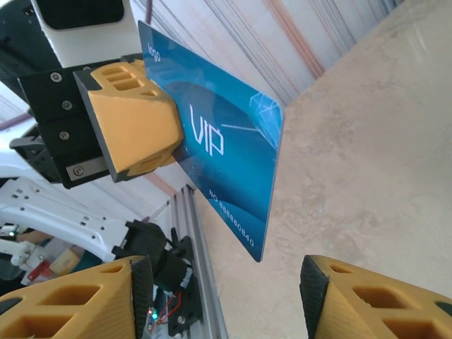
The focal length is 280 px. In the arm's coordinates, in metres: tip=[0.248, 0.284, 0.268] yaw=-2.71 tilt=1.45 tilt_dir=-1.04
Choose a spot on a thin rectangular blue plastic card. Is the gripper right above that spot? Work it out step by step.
Thin rectangular blue plastic card: at (227, 153)
Where the gripper would land: below the picture
Error right in the picture ≈ 0.025 m
Error up in the picture ≈ 0.011 m
Picture right, in the arm's axes = (cos(yaw), sin(yaw)) = (cos(-2.71), sin(-2.71)) = (-0.908, -0.418)
Picture up, in the arm's axes = (-sin(yaw), cos(yaw)) = (0.418, -0.908)
Move = error right * picture right + error up * picture up = 0.025 * (-0.908, -0.418) + 0.011 * (0.418, -0.908) = (-0.018, -0.020) m
New position = tip + move = (0.248, 0.284) + (-0.018, -0.020) = (0.230, 0.264) m
Distance to move = sqrt((-0.018)^2 + (-0.020)^2) = 0.027 m
Lined up (within 0.02 m)? 0.027 >= 0.02, so no
